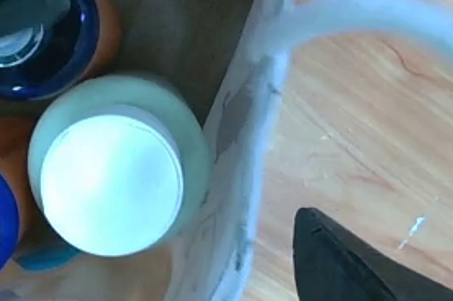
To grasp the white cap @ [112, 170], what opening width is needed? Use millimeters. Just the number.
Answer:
46
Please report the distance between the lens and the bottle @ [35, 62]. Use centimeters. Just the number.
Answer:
21.9
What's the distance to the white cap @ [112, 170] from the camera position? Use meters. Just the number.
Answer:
0.206
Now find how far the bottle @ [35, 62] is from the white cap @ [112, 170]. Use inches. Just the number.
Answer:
1.9
